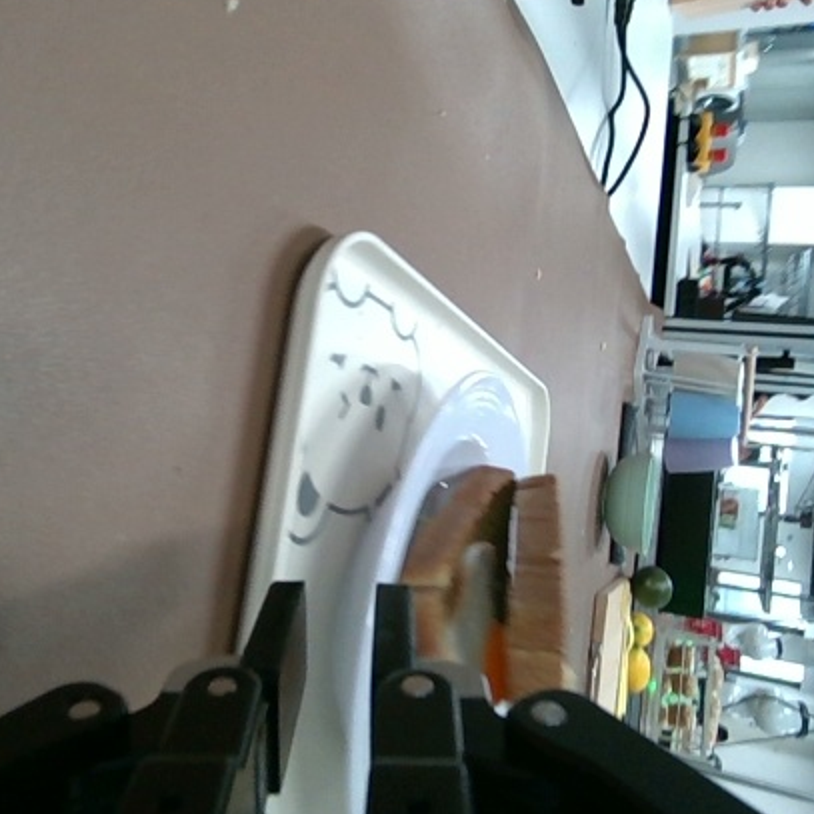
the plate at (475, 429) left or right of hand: right
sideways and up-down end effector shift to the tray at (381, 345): 0.006 meters right, 0.056 meters up
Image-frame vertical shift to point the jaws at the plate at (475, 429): up
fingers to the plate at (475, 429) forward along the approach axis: 0.222 meters
